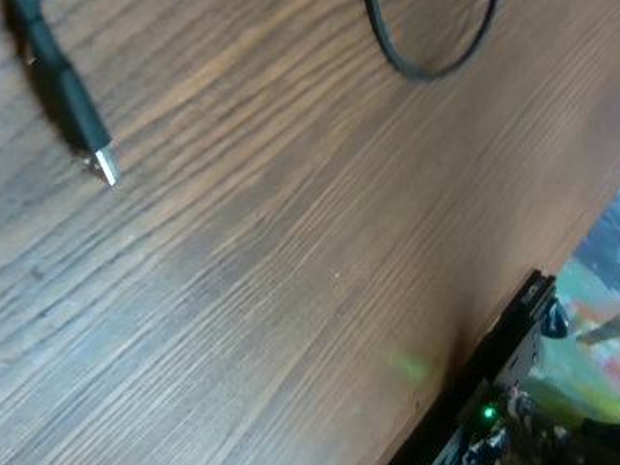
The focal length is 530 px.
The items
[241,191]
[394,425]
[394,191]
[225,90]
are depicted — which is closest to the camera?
[225,90]

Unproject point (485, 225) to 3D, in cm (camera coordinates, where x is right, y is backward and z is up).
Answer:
(13.0, -41.2, 0.5)

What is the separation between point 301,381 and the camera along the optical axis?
303mm

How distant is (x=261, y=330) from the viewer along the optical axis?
260mm

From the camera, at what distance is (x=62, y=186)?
16.2cm

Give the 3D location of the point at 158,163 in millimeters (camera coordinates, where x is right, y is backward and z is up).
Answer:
(-54, -186, 25)

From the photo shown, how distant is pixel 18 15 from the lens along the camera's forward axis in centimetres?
13.7

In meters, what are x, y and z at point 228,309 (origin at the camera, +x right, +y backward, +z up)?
(-0.037, -0.238, -0.035)

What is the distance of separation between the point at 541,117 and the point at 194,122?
313mm

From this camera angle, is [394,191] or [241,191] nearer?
[241,191]

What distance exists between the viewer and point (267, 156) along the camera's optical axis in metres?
0.22

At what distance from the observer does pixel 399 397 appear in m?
0.41

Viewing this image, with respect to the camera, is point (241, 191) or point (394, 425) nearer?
point (241, 191)

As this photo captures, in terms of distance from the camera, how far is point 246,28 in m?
0.19

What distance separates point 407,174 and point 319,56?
0.11 metres

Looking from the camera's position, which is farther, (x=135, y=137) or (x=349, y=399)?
(x=349, y=399)

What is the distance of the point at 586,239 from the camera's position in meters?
1.06

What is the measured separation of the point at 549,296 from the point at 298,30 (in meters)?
0.41

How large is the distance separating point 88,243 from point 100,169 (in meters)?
0.03

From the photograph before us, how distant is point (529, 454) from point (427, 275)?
284 mm

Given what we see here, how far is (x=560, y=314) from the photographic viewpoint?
0.54m

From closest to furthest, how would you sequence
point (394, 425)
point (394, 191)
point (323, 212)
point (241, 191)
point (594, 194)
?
1. point (241, 191)
2. point (323, 212)
3. point (394, 191)
4. point (394, 425)
5. point (594, 194)

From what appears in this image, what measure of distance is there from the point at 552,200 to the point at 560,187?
0.02 metres
